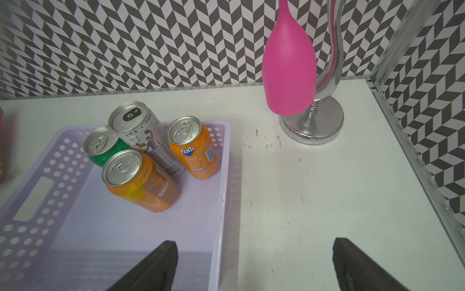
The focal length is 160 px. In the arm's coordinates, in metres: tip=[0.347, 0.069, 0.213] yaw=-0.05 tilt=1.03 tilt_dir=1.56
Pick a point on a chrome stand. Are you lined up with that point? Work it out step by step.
Chrome stand: pixel (312, 126)
Spot straight below the gripper: (253, 257)
Error right in the image ~ 0.136 m
Error up in the image ~ 0.235 m
Image right, in the arm's axes = (cos(yaw), sin(yaw)) = (cos(-0.05), sin(-0.05)) = (0.999, -0.050)
Image up, in the arm's axes = (-sin(yaw), cos(yaw)) = (0.050, 0.999)
Move = error right * image right + error up * image up = 0.136 * (0.999, -0.050) + 0.235 * (0.050, 0.999) = (0.148, 0.228) m
Goal = tip + move = (0.347, 0.069) + (0.148, 0.228) = (0.495, 0.297) m
Distance to move = sqrt(0.148**2 + 0.228**2) = 0.272 m
Lined up (within 0.02 m)? 0.272 >= 0.02, so no
